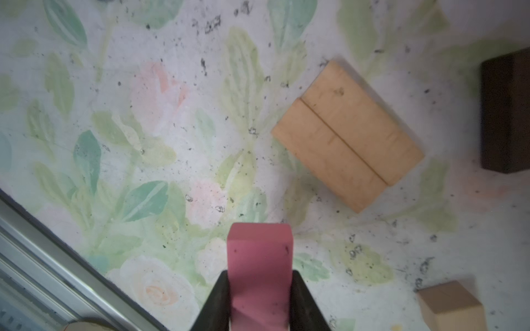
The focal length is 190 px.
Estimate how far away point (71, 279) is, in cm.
18.5
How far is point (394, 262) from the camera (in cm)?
14.1
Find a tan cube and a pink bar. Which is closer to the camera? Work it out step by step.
Tan cube: at (451, 309), depth ≈ 12.6 cm
Pink bar: at (258, 243), depth ≈ 8.0 cm
Comparison: 8.0 < 12.6
Answer: pink bar
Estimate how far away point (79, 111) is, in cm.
13.6
